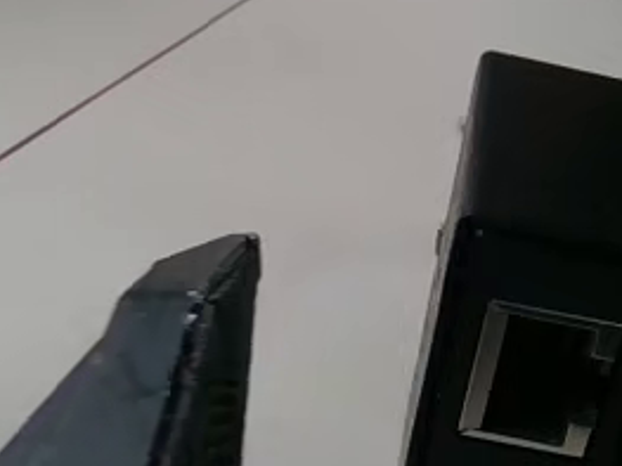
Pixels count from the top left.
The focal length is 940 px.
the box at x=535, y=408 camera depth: 3.5 inches
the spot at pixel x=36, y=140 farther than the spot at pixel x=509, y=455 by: 8.7 inches
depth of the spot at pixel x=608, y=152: 3.9 inches
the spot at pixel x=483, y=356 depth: 3.4 inches
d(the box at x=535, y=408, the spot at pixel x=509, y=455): 0.2 inches
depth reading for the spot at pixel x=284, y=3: 17.9 inches
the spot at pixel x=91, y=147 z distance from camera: 12.6 inches
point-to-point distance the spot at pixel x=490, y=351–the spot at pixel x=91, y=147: 10.0 inches
